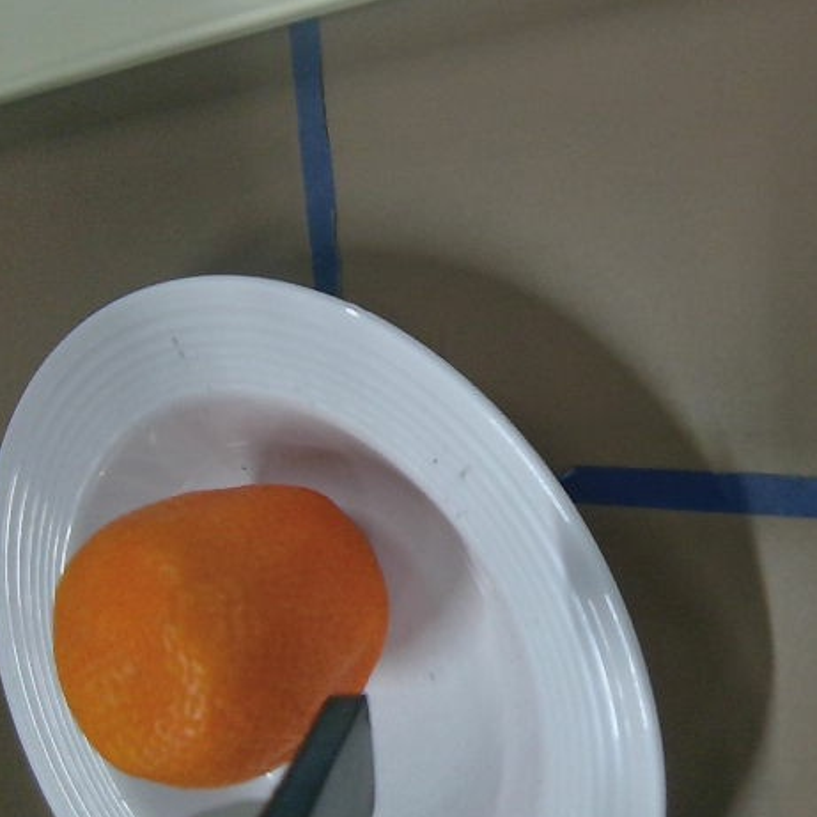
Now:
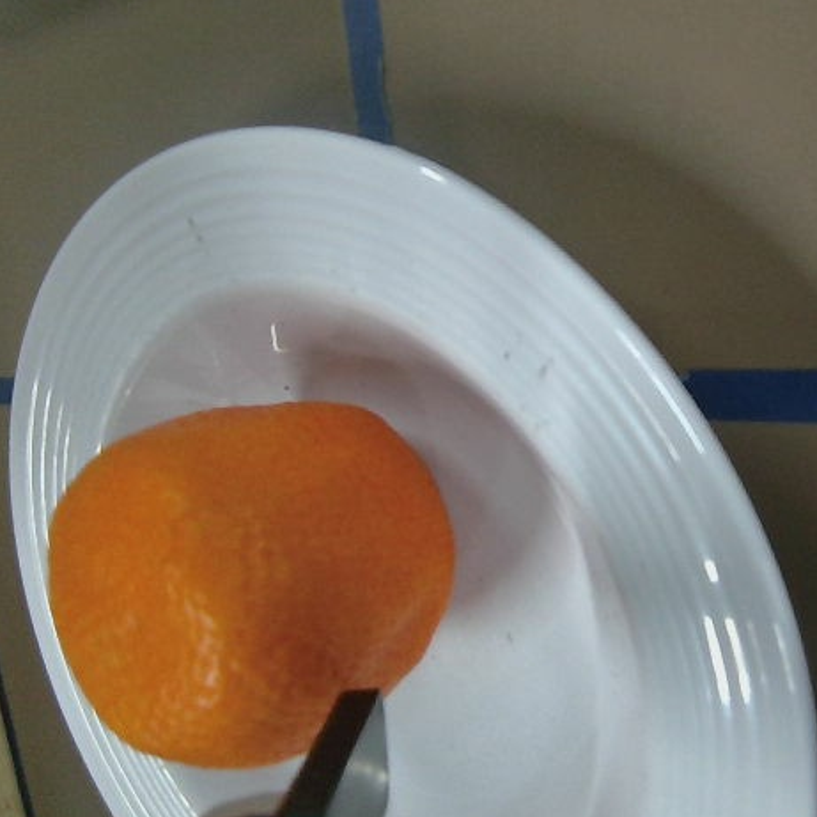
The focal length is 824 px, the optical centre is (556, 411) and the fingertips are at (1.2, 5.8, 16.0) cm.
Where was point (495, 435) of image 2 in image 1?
[422, 514]
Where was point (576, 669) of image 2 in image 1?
[487, 701]
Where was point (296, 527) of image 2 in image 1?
[268, 592]
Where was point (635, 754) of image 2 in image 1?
[533, 769]
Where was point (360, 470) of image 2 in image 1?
[316, 544]
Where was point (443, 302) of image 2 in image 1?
[385, 418]
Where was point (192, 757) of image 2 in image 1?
[176, 778]
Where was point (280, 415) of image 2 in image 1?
[250, 500]
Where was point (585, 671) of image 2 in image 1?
[494, 703]
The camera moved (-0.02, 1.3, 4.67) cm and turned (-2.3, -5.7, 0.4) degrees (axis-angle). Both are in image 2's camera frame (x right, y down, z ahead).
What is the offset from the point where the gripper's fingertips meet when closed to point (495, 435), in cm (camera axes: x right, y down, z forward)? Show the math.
Same point in image 1: (422, 514)
Lens distortion: small
Without the rotation = (422, 514) rotated by (2.3, 5.7, -0.4) degrees = (506, 480)
Shift in y = 480 - 435 = 45 px
Pixels from centre = 480 - 411 = 69 px
Depth = (focal length * move down - pixels from centre * move ahead) / shift = (824 * 1.3 - 69 * 4.67) / 45 = (1071.2 - 322.23) / 45 = 748.97 / 45 = 16.6 cm
Right of the camera = (x - centre x) * depth / focal length = (495 - 556) * 16.6 / 824 = -1.2 cm
Down from the camera = (y - centre y) * depth / focal length = (435 - 411) * 16.6 / 824 = 0.5 cm
Offset = (right, down, depth) - fingertips = (-1.2, 0.5, 16.6) - (1.2, 5.8, 16.0) = (-2.4, -5.3, 0.6) cm
Would closing now pinch that exact spot? no
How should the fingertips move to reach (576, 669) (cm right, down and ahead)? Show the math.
Same point in image 1: (487, 701)
Lens distortion: small
Without the rotation = (487, 701) rotated by (2.3, 5.7, -0.4) degrees = (571, 664)
Shift in x = 571 - 576 = -5 px, too small to triangulate
Depth: about 17.7 cm
Right of the camera = (x - centre x) * depth / focal length = (576 - 556) * 17.7 / 824 = 0.4 cm
Down from the camera = (y - centre y) * depth / focal length = (669 - 411) * 17.7 / 824 = 5.5 cm
Offset = (right, down, depth) - fingertips = (0.4, 5.5, 17.7) - (1.2, 5.8, 16.0) = (-0.8, -0.3, 1.7) cm
Would closing now pinch that exact spot? no
